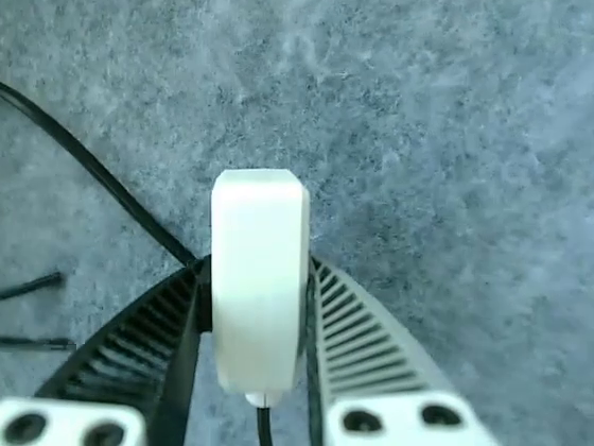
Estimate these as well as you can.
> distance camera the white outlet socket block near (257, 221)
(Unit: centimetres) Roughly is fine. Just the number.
10
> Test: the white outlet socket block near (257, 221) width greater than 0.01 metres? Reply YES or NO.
YES
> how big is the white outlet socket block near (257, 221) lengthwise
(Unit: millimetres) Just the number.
57
